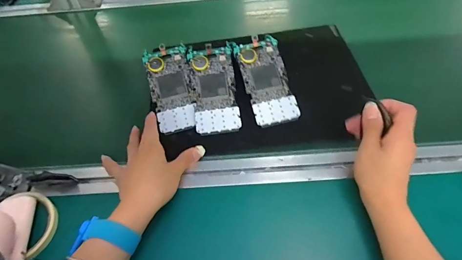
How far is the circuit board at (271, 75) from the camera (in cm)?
48.1
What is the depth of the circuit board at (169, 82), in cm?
48.5
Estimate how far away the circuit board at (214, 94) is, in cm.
48.0
